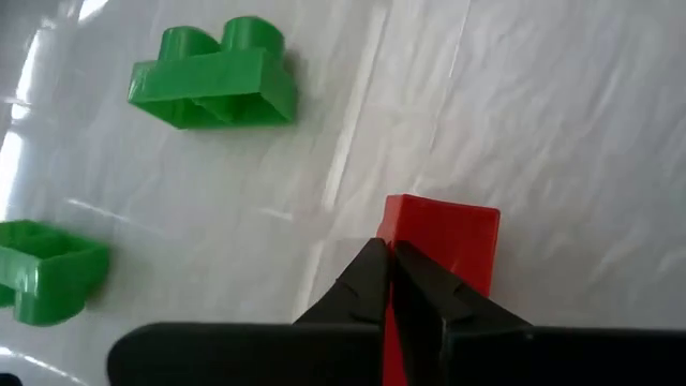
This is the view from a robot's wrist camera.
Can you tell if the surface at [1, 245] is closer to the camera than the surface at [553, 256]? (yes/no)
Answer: No
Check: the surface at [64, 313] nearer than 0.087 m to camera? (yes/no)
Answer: No
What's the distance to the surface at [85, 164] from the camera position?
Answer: 0.189 m
